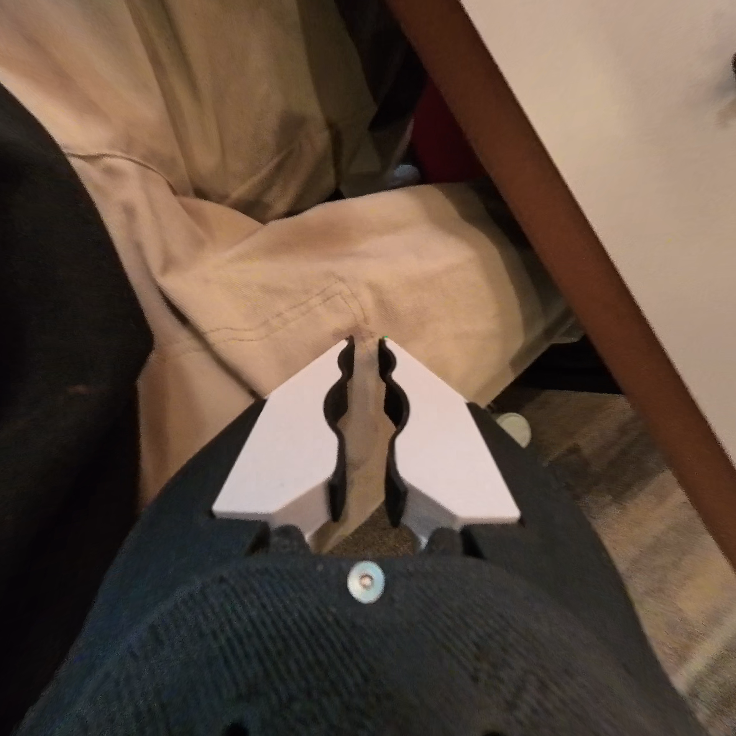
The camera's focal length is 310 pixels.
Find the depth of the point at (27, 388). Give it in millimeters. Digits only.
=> 81
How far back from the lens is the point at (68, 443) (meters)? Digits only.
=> 0.084
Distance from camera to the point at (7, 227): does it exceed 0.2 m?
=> nope
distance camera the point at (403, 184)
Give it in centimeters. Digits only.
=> 74.8
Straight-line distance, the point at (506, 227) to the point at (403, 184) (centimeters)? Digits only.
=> 67.0
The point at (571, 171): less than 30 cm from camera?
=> yep
